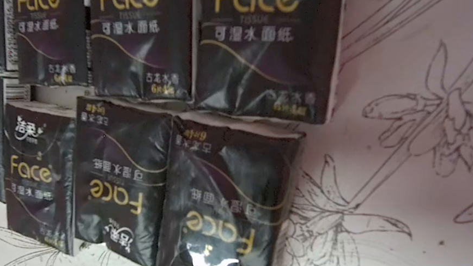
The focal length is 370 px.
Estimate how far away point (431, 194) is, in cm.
12.2
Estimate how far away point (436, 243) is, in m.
0.123
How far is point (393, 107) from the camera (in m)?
0.123
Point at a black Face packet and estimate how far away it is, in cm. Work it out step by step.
Pixel: (122, 132)
Edge pixels: (109, 248), (126, 104)
Size in pixels = sqrt((126 - 109)**2 + (248 - 104)**2) = 145 px
True size ~ 6.0 cm
Depth = focal length * true size / size in pixels = 370 * 6.0 / 145 = 15.3 cm
